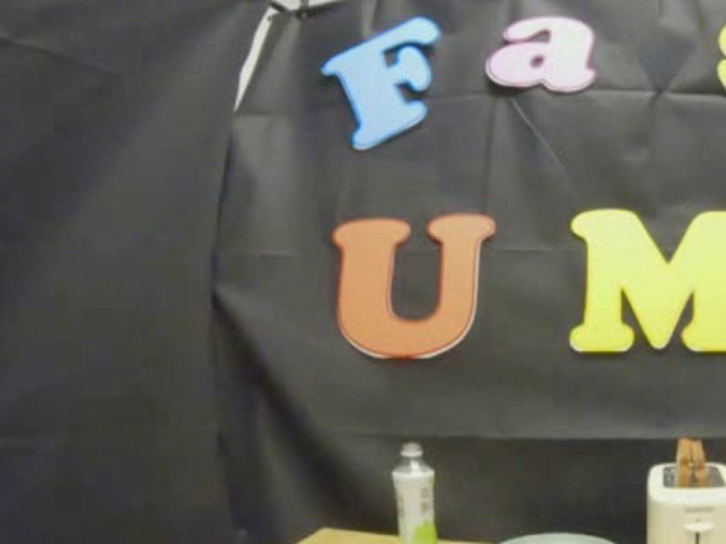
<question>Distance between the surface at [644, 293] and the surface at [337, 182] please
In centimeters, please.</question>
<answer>68.9 cm</answer>
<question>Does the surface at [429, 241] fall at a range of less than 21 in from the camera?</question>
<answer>No</answer>
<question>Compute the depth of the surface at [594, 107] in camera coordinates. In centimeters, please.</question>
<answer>111.3 cm</answer>
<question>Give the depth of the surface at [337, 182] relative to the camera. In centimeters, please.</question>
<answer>127.6 cm</answer>
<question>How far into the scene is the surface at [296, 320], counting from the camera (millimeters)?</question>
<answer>1192 mm</answer>
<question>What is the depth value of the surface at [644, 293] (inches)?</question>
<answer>38.5 in</answer>
